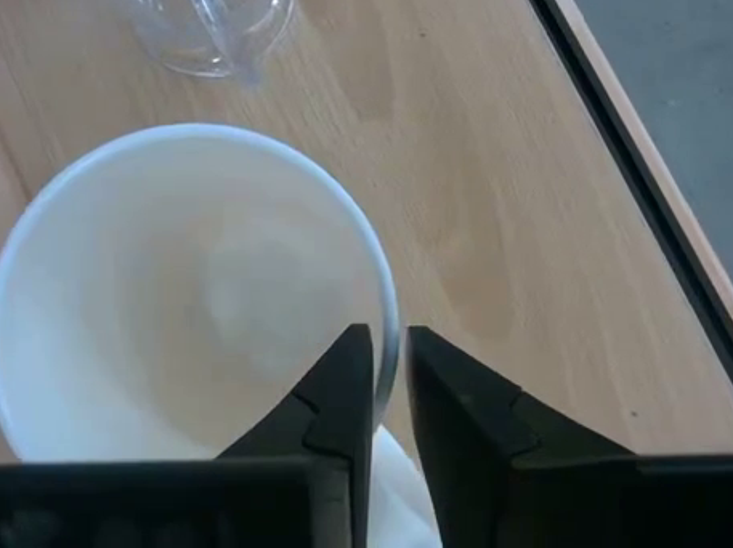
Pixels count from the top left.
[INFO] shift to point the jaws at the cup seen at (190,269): Left 5.5 centimetres, up 0.2 centimetres
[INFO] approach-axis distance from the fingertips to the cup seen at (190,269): 3.9 centimetres
